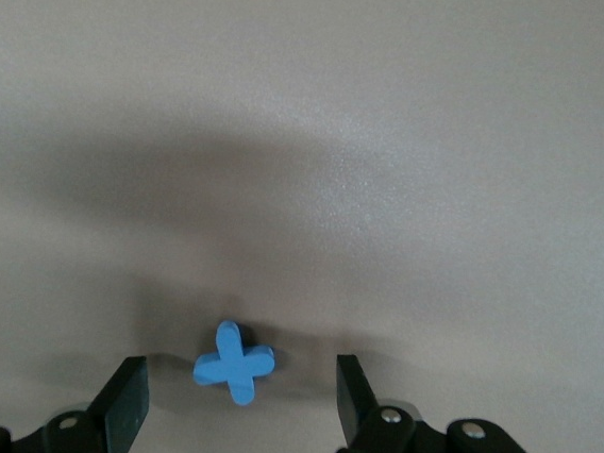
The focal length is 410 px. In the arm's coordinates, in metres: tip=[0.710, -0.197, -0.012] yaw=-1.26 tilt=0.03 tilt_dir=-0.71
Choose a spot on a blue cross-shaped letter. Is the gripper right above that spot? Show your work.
Blue cross-shaped letter: pixel (234, 365)
Going straight down, the gripper lands at: (241, 370)
Gap right in the image ≈ -0.001 m
Gap up in the image ≈ 0.010 m
Image right, in the arm's axes = (cos(yaw), sin(yaw)) = (cos(-1.26), sin(-1.26)) = (0.306, -0.952)
Image up, in the arm's axes = (-sin(yaw), cos(yaw)) = (0.952, 0.306)
Move = gap right × image right + gap up × image up = -0.001 × (0.306, -0.952) + 0.010 × (0.952, 0.306) = (0.009, 0.004) m
Goal = tip + move = (0.710, -0.197) + (0.009, 0.004) = (0.719, -0.193) m
Distance to move = √(0.009² + 0.004²) = 0.010 m
Lined up (within 0.02 m)? 0.010 < 0.02, so yes
